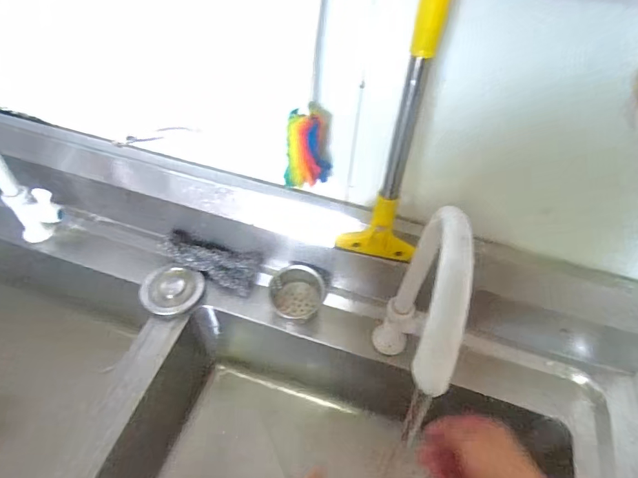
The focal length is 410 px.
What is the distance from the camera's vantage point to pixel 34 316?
2.832 ft

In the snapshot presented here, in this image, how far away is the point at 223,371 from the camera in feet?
2.367

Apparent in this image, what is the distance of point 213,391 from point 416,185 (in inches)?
18.29

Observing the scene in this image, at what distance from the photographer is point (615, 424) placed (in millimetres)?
496

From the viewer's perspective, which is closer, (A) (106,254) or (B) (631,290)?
(B) (631,290)

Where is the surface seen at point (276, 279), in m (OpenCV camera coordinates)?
(-0.058, 0.055, 0.562)

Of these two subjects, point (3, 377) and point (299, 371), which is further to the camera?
point (3, 377)

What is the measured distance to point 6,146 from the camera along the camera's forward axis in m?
0.584

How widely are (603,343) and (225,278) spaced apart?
50.9cm

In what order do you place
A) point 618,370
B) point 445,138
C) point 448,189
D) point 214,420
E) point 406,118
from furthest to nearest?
1. point 214,420
2. point 618,370
3. point 448,189
4. point 445,138
5. point 406,118

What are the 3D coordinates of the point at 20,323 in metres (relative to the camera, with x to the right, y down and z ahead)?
(-0.608, 0.173, 0.845)

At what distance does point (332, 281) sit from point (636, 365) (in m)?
0.408

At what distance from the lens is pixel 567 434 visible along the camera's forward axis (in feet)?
1.626

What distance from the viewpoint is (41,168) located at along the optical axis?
62.5 cm

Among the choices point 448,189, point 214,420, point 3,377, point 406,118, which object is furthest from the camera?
point 3,377

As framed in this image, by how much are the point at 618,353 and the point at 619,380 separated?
33mm

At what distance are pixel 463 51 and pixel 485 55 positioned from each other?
19 mm

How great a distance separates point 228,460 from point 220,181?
0.403 m

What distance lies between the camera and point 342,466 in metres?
0.657

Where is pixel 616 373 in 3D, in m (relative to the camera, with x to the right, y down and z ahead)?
(0.379, 0.171, 0.528)

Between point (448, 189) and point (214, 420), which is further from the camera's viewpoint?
point (214, 420)

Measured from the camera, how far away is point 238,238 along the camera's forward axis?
605mm

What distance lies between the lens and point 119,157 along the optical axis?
562 mm
